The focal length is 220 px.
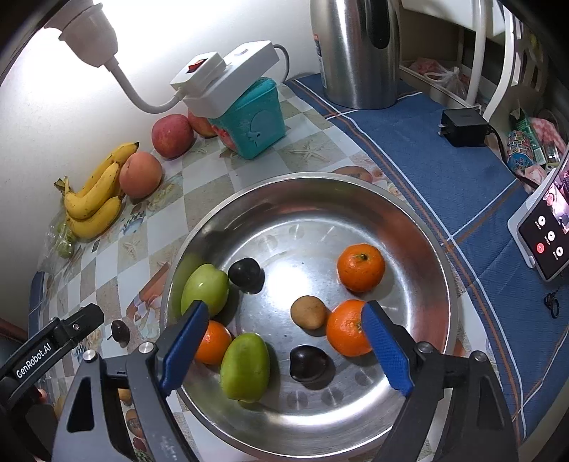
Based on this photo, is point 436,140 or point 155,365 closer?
point 155,365

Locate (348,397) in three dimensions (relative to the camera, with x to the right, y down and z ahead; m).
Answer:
(0.050, 0.117, 0.132)

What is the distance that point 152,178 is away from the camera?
26.8cm

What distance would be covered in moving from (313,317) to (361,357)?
0.174 ft

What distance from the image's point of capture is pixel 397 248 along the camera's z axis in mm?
162

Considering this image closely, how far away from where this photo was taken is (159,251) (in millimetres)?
233

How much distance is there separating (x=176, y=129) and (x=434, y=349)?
0.380 meters

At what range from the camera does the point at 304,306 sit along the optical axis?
0.150m

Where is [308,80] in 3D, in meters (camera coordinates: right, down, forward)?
(0.048, -0.319, 0.335)

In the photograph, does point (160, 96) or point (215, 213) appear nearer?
point (215, 213)

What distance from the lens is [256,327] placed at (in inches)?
6.86

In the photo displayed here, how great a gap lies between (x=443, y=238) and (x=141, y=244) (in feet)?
1.142

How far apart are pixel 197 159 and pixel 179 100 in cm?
14.3

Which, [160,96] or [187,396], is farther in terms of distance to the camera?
[160,96]

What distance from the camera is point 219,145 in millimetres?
294

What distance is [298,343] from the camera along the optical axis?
162 mm

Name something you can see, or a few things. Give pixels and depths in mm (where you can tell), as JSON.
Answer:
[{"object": "steel kettle", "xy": [359, 50]}, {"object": "tan fruit", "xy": [308, 312], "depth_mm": 148}, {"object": "steel bowl", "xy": [420, 227], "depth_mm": 141}, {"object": "charger", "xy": [462, 126]}, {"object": "loose cherry", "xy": [120, 329], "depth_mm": 184}, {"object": "phone", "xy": [544, 235]}]

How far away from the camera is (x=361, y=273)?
0.144 m
